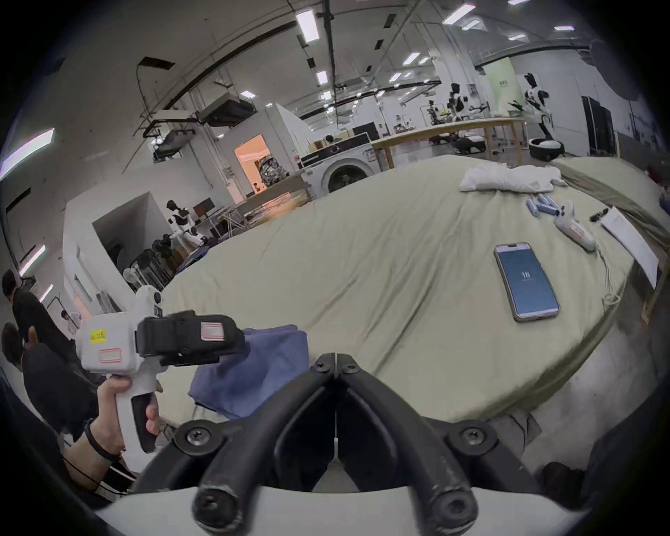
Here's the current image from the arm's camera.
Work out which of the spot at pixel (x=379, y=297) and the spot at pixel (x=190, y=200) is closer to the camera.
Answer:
the spot at pixel (x=379, y=297)
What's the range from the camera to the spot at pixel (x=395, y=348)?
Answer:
0.237 meters
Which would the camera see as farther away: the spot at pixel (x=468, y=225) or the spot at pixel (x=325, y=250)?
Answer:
the spot at pixel (x=325, y=250)
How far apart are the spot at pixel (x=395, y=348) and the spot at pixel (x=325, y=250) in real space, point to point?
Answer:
0.336 meters
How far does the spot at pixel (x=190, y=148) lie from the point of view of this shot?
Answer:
4.500 meters
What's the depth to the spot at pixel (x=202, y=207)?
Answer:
4.716 meters
